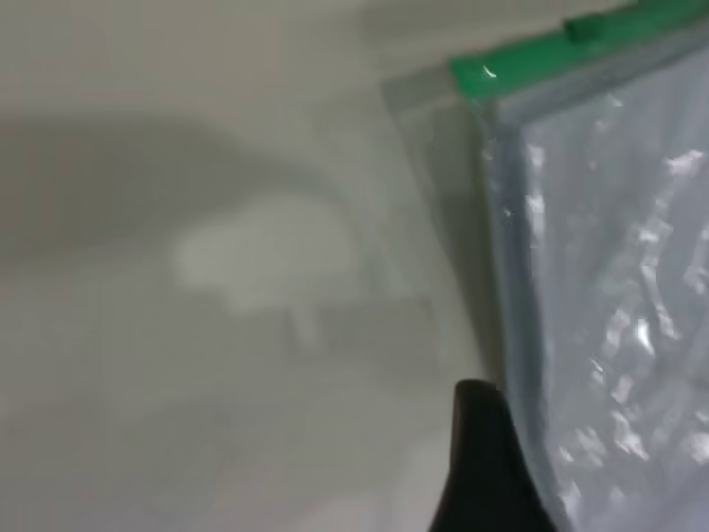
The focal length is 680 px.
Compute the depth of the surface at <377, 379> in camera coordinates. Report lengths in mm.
214
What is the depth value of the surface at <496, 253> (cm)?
22.4
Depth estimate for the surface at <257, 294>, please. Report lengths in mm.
198
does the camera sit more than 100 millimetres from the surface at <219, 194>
Yes.
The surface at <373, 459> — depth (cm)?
21.4
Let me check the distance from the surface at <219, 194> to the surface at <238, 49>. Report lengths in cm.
4.2
